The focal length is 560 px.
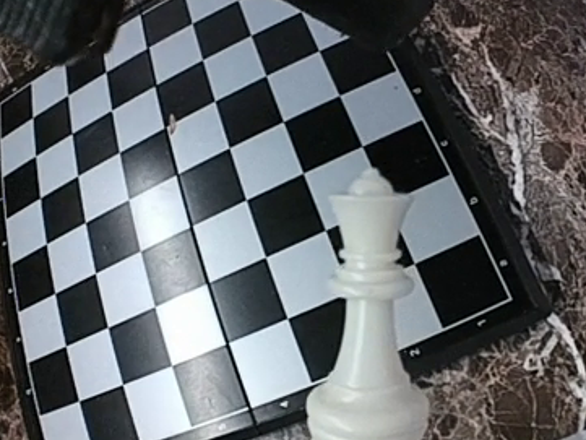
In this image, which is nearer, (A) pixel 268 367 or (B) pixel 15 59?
(A) pixel 268 367

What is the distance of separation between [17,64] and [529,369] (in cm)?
41.3

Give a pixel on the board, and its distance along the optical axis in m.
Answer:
[177, 221], 0.285 m

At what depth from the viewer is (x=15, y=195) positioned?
0.331 m

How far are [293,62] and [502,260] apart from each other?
151 millimetres

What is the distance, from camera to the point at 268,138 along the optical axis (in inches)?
11.09

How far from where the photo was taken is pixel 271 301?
0.258 metres

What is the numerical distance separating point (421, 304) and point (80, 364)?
182mm

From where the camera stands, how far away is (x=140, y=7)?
0.344 metres

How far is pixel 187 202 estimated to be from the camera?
286 mm

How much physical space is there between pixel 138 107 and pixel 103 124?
0.026m

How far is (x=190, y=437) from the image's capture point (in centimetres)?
25.2

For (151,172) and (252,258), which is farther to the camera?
(151,172)

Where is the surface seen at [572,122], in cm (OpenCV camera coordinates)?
(13.9, -4.9, 25.2)

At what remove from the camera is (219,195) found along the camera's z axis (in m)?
0.282

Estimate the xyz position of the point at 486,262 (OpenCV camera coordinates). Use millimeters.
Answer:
(84, 19, 232)

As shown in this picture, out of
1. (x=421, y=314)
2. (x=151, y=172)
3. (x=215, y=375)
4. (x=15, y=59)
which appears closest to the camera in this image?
(x=421, y=314)

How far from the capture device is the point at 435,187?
0.814 ft
